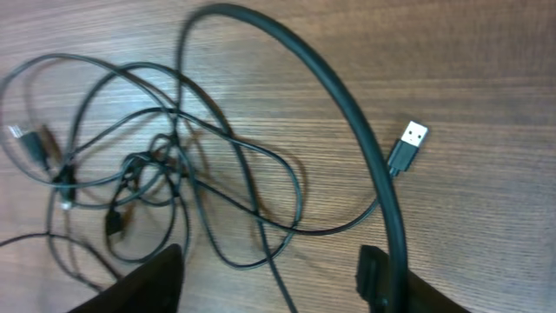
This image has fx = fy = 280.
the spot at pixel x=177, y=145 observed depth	21.9cm
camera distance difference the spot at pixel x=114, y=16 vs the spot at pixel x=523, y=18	7.3cm
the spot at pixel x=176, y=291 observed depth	8.7cm
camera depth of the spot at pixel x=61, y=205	26.3cm
